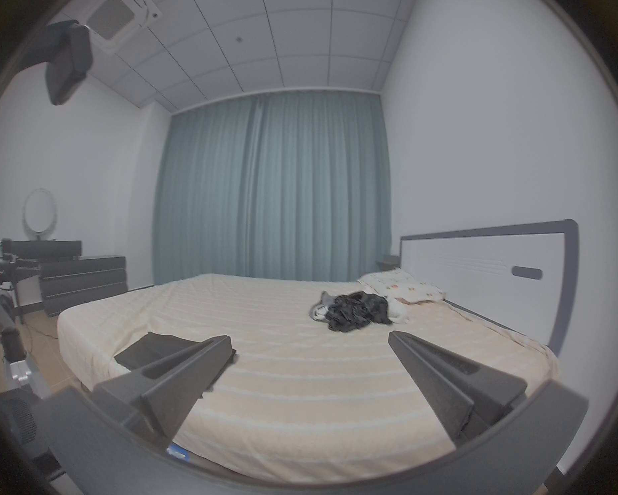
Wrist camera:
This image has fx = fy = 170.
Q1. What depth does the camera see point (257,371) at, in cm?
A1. 39.3 cm

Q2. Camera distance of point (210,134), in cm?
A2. 199.8 cm

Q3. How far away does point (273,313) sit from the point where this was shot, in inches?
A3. 32.1 in

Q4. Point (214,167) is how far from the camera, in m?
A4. 2.003 m

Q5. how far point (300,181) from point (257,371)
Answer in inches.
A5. 75.7 in

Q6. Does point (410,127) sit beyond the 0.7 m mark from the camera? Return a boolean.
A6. True

